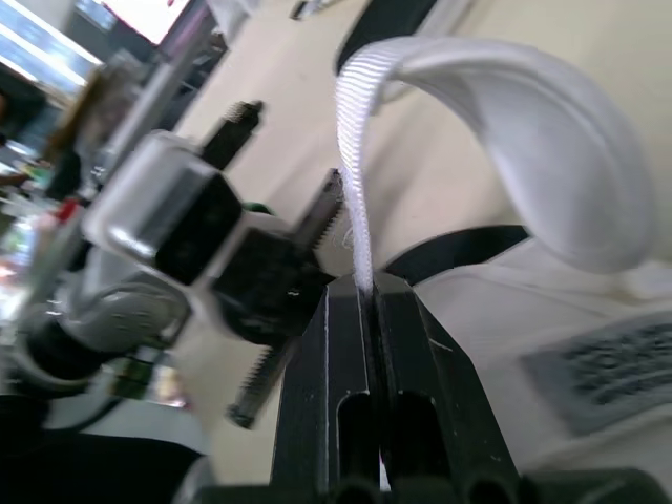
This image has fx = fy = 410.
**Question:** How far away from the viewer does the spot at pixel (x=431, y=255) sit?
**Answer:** 18.8 cm.

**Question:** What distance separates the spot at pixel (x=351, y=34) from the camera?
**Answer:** 31.0 cm.

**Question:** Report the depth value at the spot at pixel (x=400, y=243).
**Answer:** 21.3 cm.

